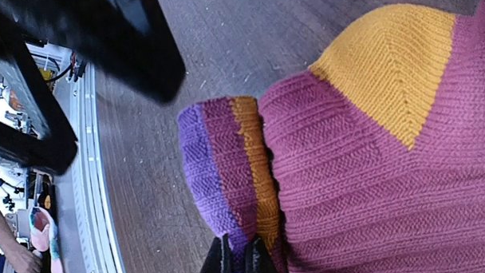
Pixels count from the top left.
Question: How should the TCP move, along its own three axes, to reach the pink sock @ (375, 176)?
Answer: Shift 3.7 centimetres to the right, 4.1 centimetres up and 1.0 centimetres back.

